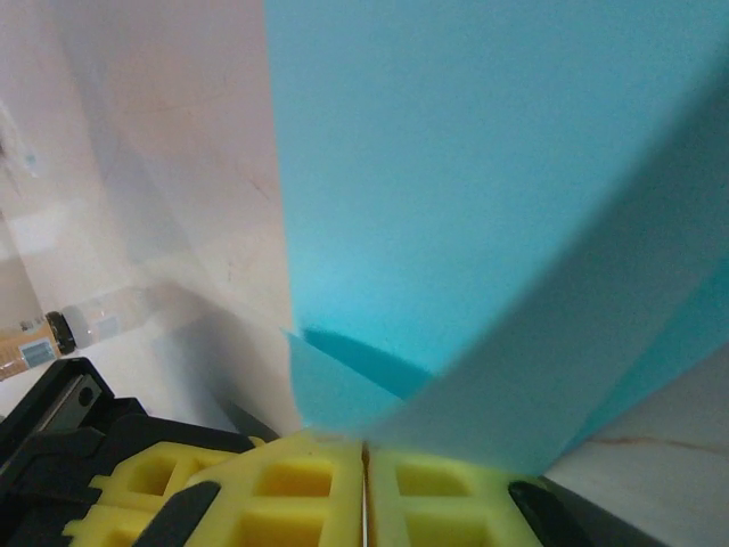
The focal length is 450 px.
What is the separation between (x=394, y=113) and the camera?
64 mm

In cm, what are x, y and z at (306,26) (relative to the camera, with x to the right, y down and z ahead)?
(-0.9, -4.0, 7.1)

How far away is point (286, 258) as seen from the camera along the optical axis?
99 mm

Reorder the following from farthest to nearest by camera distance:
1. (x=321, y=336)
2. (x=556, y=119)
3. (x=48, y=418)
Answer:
(x=48, y=418), (x=321, y=336), (x=556, y=119)

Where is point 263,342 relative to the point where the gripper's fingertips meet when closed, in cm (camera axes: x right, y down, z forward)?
(-2.8, -1.5, 2.8)

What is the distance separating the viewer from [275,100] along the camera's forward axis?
0.274 feet

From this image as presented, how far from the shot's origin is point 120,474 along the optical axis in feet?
0.365

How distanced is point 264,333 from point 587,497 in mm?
82

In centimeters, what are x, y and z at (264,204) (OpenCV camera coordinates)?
(-2.1, -1.5, 9.8)

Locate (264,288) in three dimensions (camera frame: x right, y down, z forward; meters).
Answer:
(-0.024, 0.004, 0.111)

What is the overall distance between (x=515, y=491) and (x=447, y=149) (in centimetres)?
4.8

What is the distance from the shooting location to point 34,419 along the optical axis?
5.17 inches

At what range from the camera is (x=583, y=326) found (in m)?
0.054

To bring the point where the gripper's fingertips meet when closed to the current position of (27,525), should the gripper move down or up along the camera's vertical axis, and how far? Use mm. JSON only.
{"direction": "down", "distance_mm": 26}

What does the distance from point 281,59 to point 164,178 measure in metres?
0.073

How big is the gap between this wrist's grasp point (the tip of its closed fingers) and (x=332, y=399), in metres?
0.014

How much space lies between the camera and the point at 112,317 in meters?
0.263

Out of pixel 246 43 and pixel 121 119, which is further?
pixel 121 119

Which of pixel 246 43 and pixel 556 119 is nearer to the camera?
pixel 556 119

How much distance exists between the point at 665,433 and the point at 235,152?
92 mm

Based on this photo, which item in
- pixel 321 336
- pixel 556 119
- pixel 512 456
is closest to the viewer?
pixel 556 119

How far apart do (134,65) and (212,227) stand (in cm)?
5.1

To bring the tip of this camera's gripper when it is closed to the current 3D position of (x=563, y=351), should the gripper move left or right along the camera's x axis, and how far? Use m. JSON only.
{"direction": "right", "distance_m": 0.025}

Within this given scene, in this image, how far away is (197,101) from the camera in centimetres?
10.5

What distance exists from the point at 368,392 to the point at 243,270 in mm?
48

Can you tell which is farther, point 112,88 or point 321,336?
point 112,88

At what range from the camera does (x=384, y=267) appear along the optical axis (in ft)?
0.252
